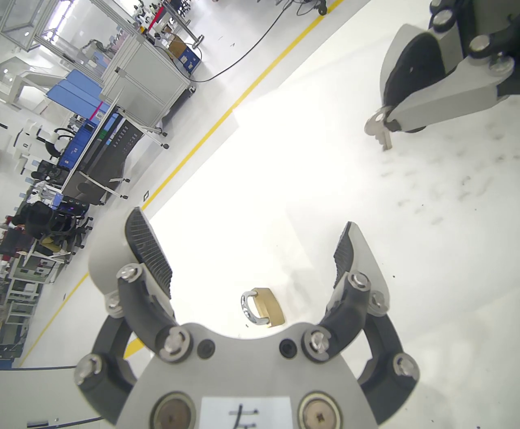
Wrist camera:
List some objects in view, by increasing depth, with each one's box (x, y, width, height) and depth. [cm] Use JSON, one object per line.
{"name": "brass padlock", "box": [241, 288, 44, 39], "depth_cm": 21.3}
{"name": "blue box", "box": [58, 120, 38, 49], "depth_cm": 229.1}
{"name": "cardboard box", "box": [169, 35, 19, 24], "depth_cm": 289.5}
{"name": "blue box", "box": [178, 47, 22, 27], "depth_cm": 307.4}
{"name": "black office chair", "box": [25, 202, 68, 52], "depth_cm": 332.2}

